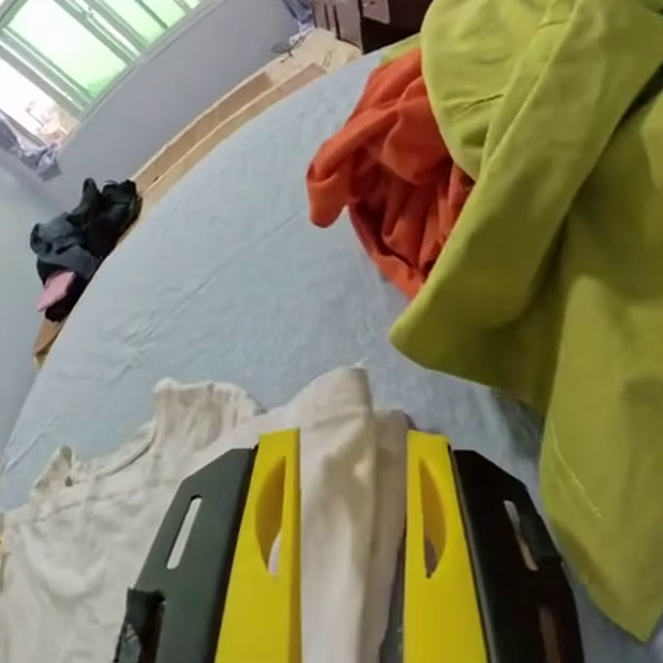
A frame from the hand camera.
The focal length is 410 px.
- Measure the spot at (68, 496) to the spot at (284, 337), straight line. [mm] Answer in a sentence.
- The spot at (68, 496) and the spot at (284, 337) are 309 mm apart.
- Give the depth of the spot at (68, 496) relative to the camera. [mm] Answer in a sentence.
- The distance from the camera to the spot at (68, 496) is 370 mm.
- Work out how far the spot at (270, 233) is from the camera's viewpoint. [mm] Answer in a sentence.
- Along the camera's viewing axis, the spot at (270, 233) is 407 mm out.
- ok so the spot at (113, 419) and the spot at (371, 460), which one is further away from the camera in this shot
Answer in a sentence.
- Checking the spot at (113, 419) against the spot at (371, 460), the farther from the camera turns out to be the spot at (113, 419).
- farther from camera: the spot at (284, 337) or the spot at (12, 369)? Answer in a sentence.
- Comparing the spot at (284, 337) with the spot at (12, 369), the object at greater depth is the spot at (12, 369).
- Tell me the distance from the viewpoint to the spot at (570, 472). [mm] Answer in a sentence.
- The z-distance from the camera to the spot at (570, 472) is 121 mm.
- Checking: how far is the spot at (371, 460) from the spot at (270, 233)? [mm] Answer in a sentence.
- The distance from the spot at (371, 460) to the spot at (270, 233) is 289 mm.
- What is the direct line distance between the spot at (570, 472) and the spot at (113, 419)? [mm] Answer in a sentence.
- From the spot at (570, 472) to the spot at (113, 419) it is 429 mm.
